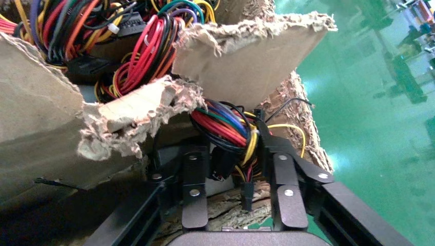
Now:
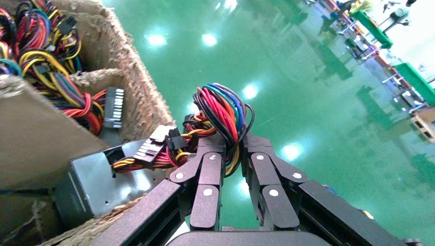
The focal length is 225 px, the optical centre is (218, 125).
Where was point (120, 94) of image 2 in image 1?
hidden
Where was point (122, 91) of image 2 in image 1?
hidden
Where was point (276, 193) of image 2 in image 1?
on the gripper
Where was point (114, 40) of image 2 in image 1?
[252, 3]
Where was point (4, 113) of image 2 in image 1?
[205, 60]
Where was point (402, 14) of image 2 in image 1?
out of view
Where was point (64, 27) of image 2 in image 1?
out of view
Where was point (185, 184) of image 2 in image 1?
on the gripper
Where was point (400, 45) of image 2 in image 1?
out of view
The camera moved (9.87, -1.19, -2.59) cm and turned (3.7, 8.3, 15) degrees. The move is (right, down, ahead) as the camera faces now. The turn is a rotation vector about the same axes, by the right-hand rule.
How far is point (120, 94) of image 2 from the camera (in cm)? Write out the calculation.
In image 1: hidden, so can't triangulate
Estimated depth ≈ 26.1 cm
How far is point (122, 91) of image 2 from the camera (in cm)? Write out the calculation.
In image 1: hidden, so can't triangulate
Estimated depth ≈ 26.5 cm
